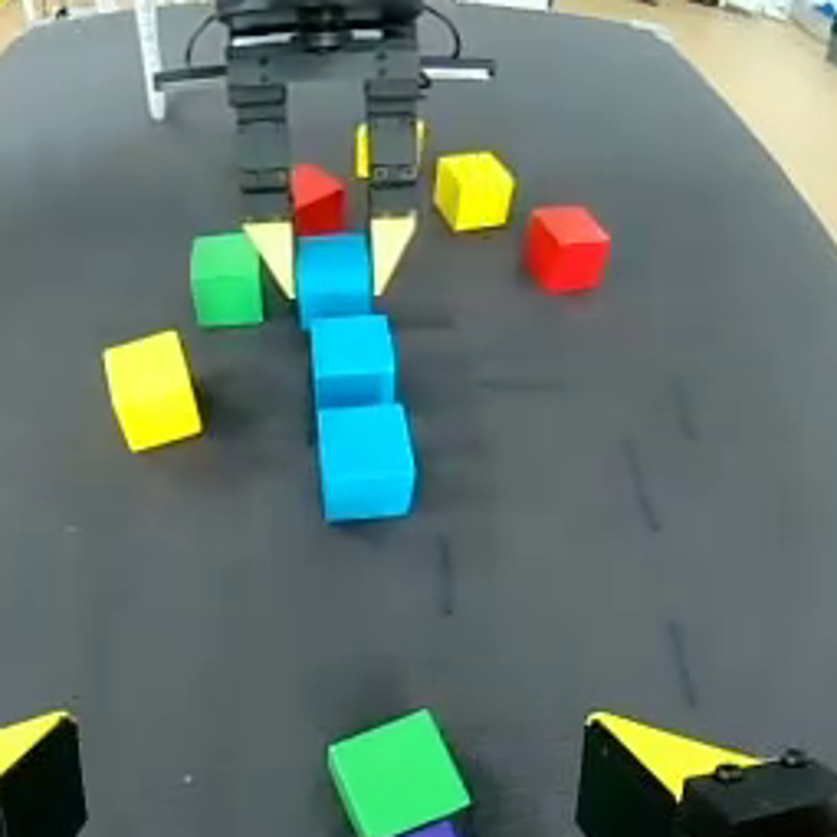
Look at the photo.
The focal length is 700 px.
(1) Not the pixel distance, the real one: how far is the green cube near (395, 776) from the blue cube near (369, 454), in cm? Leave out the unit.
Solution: 10.5
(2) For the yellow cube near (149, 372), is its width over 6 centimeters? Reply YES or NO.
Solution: NO
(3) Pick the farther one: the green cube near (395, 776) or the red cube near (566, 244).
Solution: red cube
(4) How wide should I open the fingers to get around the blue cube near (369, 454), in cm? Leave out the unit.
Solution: 3.0
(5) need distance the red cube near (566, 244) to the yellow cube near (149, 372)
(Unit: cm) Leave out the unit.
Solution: 19.6
